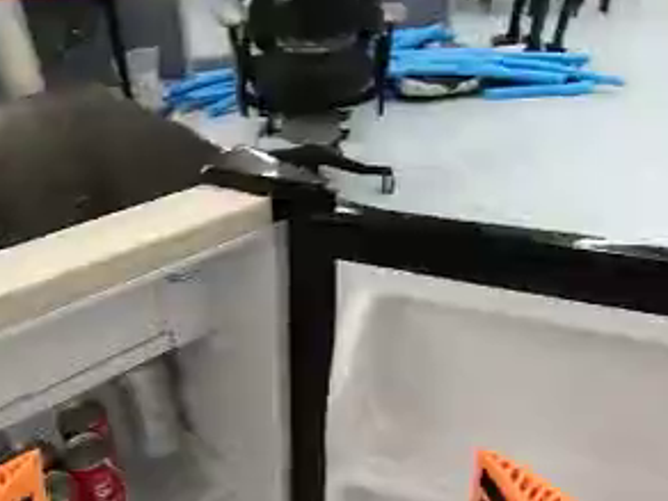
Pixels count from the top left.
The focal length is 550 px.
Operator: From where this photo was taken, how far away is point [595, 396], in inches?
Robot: 13.7
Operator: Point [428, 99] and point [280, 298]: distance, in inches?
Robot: 122.9
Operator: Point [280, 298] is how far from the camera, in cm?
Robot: 40.7
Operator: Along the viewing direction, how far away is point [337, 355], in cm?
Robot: 33.1
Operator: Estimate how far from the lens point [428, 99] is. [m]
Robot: 3.358
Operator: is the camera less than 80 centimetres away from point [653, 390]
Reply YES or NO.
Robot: YES.
